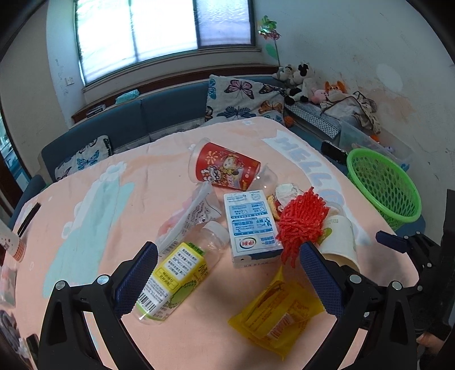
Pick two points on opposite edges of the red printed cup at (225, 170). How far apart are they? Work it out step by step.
True span ≈ 11.3 cm
Opposite edges: (191, 156), (251, 182)
Span in pixels = √((251 − 191)² + (182 − 156)²) = 65 px
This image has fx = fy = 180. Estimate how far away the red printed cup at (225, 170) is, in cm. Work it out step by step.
Distance = focal length × true span ÷ span in pixels = 180 × 11.3 ÷ 65 = 31.3 cm
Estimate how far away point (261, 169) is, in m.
0.284
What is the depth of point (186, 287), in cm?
18.2
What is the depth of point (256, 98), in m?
1.088
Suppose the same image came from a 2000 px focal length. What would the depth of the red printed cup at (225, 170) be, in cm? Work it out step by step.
Distance = focal length × true span ÷ span in pixels = 2000 × 11.3 ÷ 65 = 347.7 cm
